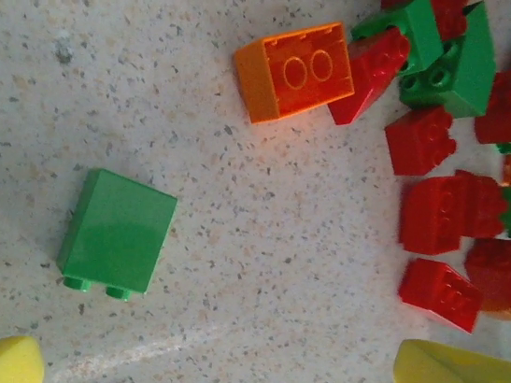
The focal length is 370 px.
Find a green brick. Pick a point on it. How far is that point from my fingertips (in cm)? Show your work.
Where the fingertips would meet: pixel (216, 357), depth ≈ 9.3 cm
Green brick: pixel (117, 232), depth ≈ 12.8 cm
Ahead = object depth − fingertip depth = 12.8 − 9.3 = 3.5 cm
Right of the fingertips ≈ -3.5 cm
Down from the fingertips ≈ -3.1 cm
Straight-line distance = √(ahead² + right² + down²) = √(3.5² + (-3.5)² + (-3.1)²) = 5.8 cm
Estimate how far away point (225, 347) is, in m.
0.176
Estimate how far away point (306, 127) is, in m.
0.186
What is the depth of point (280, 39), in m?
0.146
